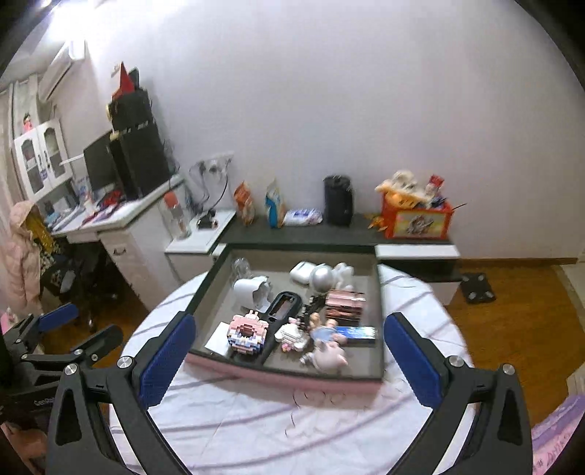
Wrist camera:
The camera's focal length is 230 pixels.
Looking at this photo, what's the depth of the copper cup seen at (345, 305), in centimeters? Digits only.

29.2

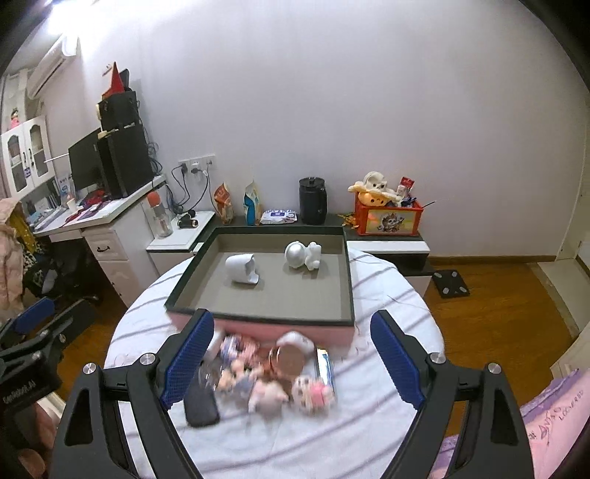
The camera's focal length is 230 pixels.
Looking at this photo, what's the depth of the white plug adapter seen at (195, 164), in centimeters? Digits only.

115.6

